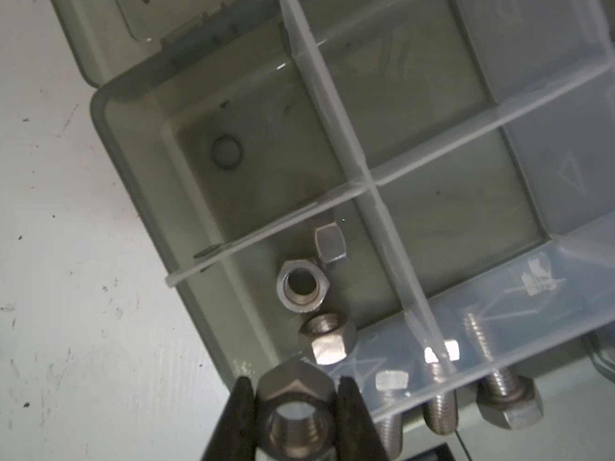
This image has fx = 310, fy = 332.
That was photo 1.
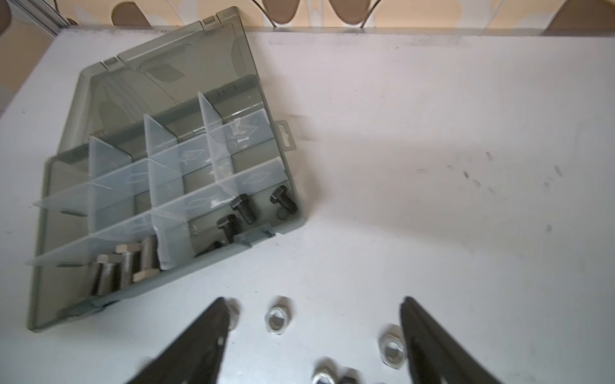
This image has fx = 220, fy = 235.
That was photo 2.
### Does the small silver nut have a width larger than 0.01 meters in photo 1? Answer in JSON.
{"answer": true}

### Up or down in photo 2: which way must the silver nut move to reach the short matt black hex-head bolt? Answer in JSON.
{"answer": "up"}

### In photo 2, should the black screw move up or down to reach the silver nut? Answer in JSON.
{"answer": "down"}

